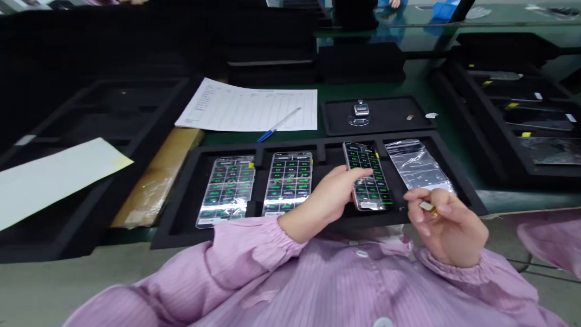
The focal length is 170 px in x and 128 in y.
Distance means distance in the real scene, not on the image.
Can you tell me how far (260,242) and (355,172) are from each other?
0.15m

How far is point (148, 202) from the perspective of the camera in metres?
0.36

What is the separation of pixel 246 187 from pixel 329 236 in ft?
0.74

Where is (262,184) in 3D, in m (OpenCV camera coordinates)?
(-0.045, 0.050, 0.330)

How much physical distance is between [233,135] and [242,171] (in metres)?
0.14

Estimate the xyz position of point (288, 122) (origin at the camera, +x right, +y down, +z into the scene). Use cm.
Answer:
(-0.2, -12.7, 42.3)

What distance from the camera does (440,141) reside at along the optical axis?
0.895 feet

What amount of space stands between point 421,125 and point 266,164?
0.34 metres

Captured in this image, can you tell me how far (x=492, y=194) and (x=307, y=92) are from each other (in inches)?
20.87

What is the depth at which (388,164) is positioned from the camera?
296 millimetres

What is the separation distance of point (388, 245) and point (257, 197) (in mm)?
326

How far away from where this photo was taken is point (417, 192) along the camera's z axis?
173 millimetres

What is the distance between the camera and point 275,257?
192mm

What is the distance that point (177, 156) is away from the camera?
0.41 m

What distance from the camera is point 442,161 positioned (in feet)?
0.85

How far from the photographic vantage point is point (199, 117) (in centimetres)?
45.2

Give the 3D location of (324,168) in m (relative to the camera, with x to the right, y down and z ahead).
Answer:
(0.065, 0.013, 0.320)

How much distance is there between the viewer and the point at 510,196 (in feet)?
0.72

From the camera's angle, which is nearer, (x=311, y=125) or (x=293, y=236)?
(x=293, y=236)
